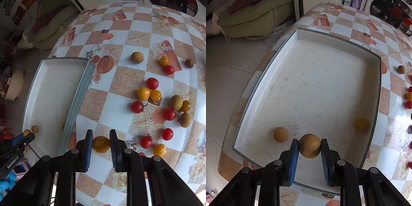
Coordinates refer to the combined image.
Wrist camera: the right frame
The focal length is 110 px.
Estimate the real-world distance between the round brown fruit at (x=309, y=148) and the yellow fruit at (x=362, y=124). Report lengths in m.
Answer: It comes to 0.115 meters.
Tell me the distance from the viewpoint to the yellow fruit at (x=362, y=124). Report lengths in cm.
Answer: It's 17.2 centimeters away.
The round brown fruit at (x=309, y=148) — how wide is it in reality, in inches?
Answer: Just about 0.8 inches.
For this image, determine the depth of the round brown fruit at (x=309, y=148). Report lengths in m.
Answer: It's about 0.103 meters away.
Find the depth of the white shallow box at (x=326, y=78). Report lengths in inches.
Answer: Depth: 8.1 inches.
